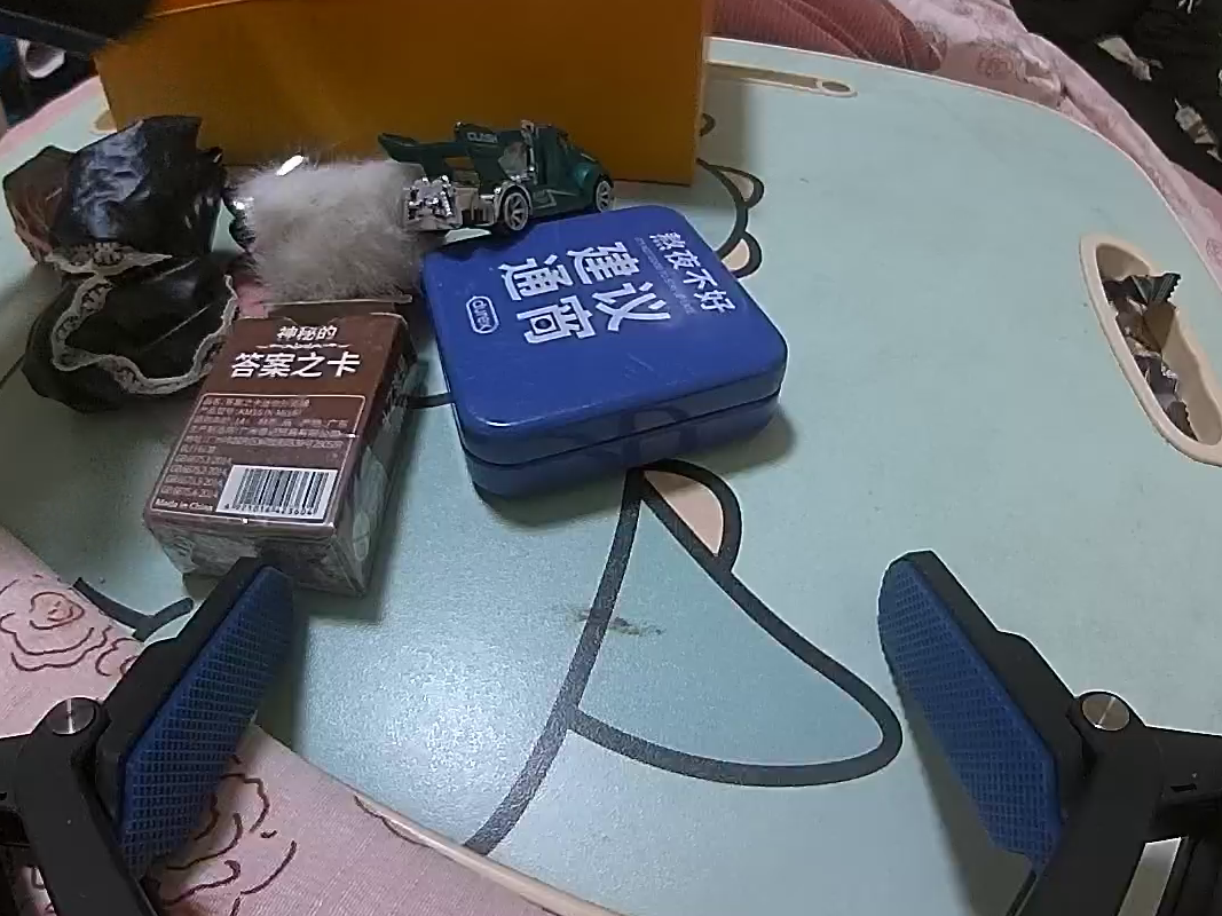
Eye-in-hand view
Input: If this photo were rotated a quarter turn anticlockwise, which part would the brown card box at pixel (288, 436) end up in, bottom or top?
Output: Bottom.
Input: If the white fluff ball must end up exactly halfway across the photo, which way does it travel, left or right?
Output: Right.
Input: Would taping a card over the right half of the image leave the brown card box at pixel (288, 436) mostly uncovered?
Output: Yes.
